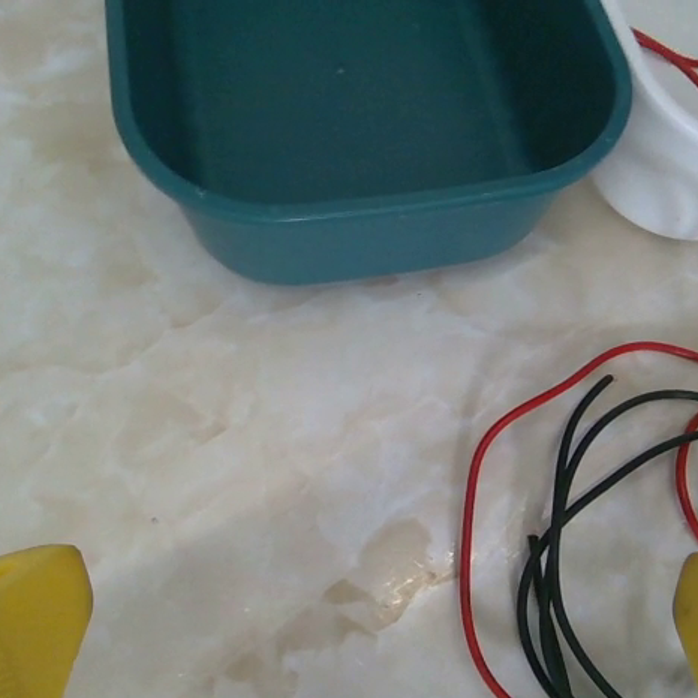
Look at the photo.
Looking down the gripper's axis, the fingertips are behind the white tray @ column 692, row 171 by 5.5 inches.
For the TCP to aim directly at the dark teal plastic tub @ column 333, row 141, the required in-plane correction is 0.8 inches to the left and 1.9 inches up.
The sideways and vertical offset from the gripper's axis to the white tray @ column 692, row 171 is 4.2 inches to the right and 1.7 inches up.
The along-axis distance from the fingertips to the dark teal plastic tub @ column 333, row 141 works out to 7.8 inches.
